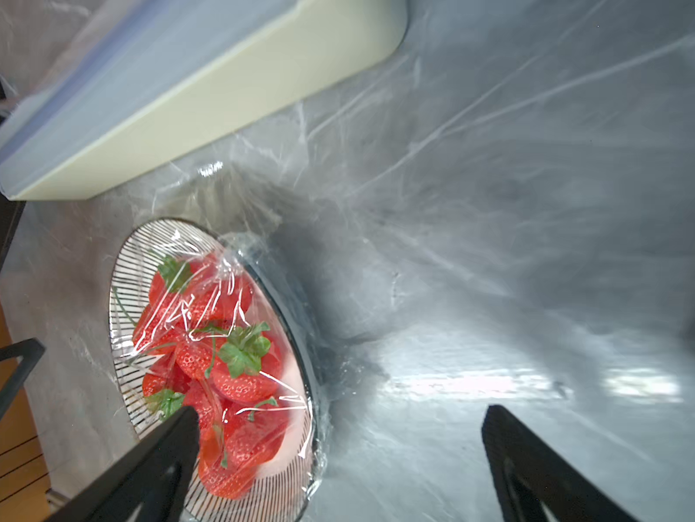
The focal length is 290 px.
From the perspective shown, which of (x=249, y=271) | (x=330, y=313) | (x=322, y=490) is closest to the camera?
(x=249, y=271)

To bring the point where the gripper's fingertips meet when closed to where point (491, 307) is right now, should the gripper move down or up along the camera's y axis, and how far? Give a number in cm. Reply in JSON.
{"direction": "up", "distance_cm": 2.9}

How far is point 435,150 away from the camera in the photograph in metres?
0.139

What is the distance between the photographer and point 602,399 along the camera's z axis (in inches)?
4.90

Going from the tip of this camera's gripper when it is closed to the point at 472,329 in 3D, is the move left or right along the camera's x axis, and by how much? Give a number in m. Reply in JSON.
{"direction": "right", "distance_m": 0.062}

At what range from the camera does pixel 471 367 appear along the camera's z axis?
147 millimetres

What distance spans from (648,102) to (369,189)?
0.358ft

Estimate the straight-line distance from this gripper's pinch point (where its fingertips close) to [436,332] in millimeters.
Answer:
74

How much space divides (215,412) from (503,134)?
21.4 cm

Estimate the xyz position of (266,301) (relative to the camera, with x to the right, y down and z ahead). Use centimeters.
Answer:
(-4.4, 2.0, 15.6)

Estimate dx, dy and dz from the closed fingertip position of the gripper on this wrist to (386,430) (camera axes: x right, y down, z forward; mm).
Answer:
(24, 44, 79)

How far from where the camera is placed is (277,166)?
184 mm

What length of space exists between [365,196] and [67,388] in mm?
543

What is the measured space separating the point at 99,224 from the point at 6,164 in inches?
3.32

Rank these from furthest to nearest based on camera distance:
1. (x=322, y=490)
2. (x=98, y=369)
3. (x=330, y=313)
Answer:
(x=98, y=369) > (x=322, y=490) > (x=330, y=313)

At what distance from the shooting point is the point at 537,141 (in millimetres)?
121

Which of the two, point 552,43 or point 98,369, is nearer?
point 552,43

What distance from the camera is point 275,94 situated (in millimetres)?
154

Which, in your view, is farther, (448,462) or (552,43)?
(448,462)

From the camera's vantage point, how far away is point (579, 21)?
0.109 metres

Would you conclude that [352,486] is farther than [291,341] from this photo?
Yes

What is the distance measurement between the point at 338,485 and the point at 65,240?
409 mm

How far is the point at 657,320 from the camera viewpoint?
0.370ft

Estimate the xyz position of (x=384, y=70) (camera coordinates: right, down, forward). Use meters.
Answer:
(0.018, -0.089, 0.144)

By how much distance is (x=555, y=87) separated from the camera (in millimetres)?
115

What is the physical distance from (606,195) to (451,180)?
57 millimetres

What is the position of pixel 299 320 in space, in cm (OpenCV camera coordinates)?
(-3.3, 3.6, 19.4)
